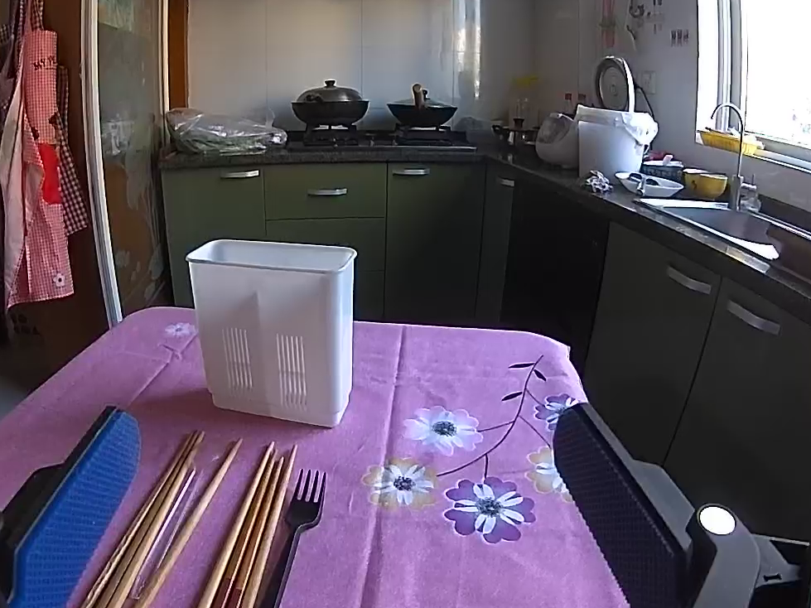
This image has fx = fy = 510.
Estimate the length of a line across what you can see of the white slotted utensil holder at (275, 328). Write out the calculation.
Physical span ≈ 16.6 cm
Opposite edges: (266, 416), (271, 242)
Span in the image = sqrt((271 - 266)^2 + (416 - 242)^2) = 174 px
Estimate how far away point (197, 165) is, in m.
1.870
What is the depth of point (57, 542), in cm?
7.3
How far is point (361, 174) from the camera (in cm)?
192.2
